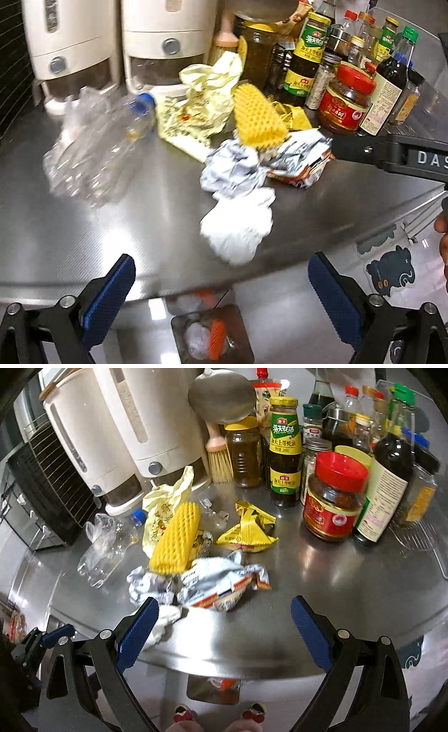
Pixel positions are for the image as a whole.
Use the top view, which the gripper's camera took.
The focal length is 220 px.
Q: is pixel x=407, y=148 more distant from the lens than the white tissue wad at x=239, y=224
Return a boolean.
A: False
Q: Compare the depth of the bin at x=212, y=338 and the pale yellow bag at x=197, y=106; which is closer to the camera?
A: The pale yellow bag
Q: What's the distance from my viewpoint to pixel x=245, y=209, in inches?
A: ~7.5 in
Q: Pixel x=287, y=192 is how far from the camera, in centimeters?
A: ~23.8 cm
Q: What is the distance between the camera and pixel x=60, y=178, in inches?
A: ~7.9 in
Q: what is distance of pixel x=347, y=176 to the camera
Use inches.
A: ~10.9 in
